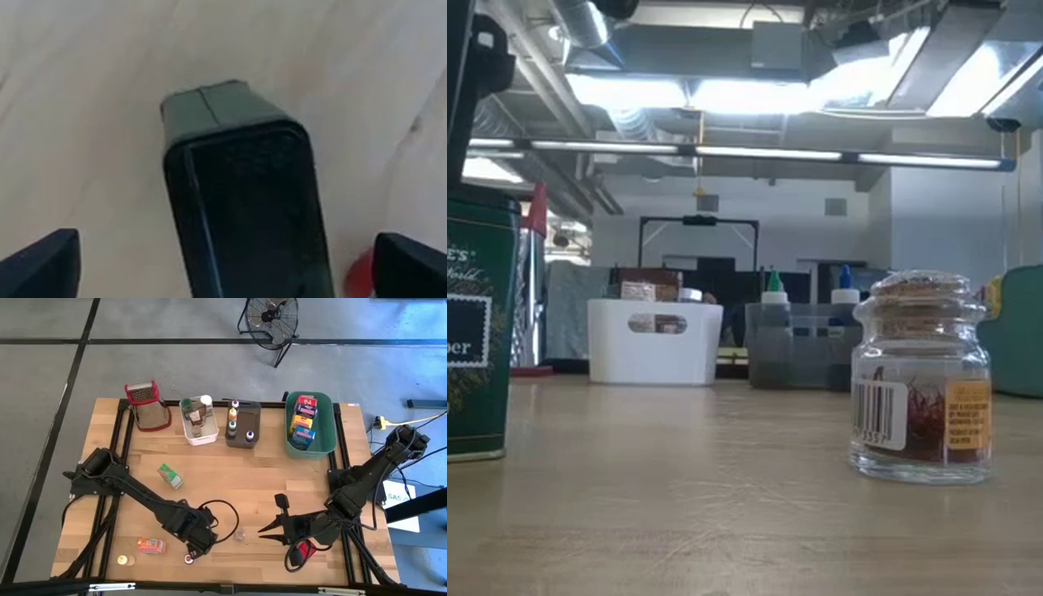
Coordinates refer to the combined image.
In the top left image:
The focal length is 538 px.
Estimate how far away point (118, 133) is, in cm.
19.1
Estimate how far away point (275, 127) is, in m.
0.110
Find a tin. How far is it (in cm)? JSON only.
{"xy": [250, 247], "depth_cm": 11.4}
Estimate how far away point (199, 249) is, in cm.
11.4
